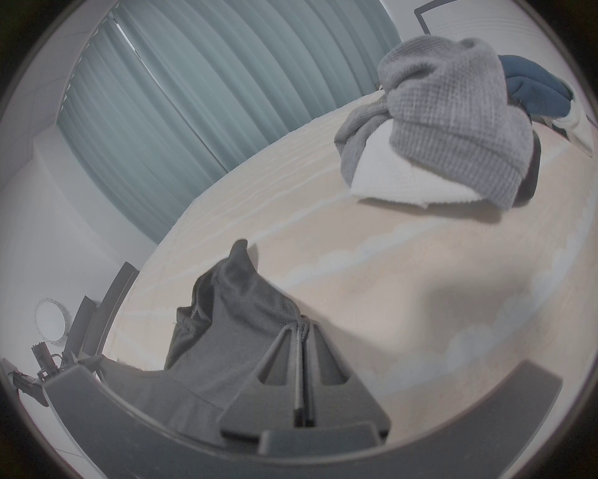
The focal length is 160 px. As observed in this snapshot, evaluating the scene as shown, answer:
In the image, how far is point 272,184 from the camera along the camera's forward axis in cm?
29.2

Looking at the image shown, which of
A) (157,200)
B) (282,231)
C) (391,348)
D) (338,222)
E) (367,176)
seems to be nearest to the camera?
(391,348)

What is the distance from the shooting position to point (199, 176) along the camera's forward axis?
1248mm

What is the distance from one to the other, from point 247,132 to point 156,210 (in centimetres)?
141.5

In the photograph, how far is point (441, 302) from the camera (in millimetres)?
61

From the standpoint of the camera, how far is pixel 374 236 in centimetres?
10.7

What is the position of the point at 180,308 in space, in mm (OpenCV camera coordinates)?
(-115, 67, 128)

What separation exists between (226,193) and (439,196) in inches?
21.11

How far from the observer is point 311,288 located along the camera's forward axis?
106 millimetres

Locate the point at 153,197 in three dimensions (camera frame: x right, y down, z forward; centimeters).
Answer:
(-158.5, -46.5, 135.7)

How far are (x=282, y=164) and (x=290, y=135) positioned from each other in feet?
1.552

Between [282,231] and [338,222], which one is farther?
[282,231]

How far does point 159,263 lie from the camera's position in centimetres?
44.1

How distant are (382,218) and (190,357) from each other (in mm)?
203

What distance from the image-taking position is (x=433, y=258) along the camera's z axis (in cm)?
7.6

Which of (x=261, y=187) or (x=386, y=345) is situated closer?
(x=386, y=345)

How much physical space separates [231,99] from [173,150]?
2.239 ft

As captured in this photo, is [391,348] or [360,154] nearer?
[391,348]

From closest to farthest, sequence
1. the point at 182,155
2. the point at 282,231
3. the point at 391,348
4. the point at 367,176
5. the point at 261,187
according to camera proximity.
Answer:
the point at 391,348, the point at 367,176, the point at 282,231, the point at 261,187, the point at 182,155

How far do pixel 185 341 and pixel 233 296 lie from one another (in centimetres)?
6.8

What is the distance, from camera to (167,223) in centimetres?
162.9

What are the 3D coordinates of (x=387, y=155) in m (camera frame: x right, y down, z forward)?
(0.061, -0.058, 0.095)

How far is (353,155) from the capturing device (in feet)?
0.487
